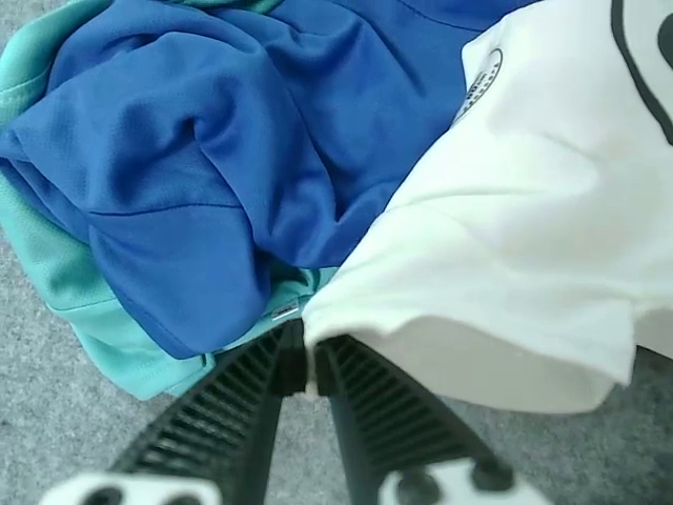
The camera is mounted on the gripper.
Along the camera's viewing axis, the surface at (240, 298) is 200 millimetres out.
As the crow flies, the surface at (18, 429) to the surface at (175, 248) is 175 millimetres.
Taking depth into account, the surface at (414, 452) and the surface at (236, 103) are 146 millimetres apart.
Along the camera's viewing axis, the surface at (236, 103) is 183 millimetres out.
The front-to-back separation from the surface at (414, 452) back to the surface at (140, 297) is 120 millimetres.
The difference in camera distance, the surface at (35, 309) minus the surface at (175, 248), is 82 millimetres.
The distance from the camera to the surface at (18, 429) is 274 millimetres.
